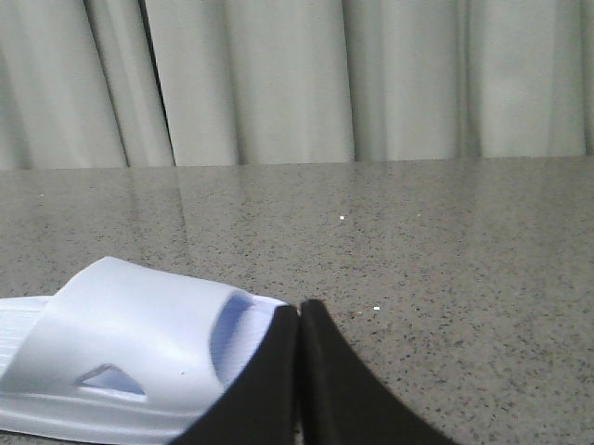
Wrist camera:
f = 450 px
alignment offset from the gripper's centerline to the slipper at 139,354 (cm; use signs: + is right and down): -7.1, +5.9
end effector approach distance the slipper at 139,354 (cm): 7.0
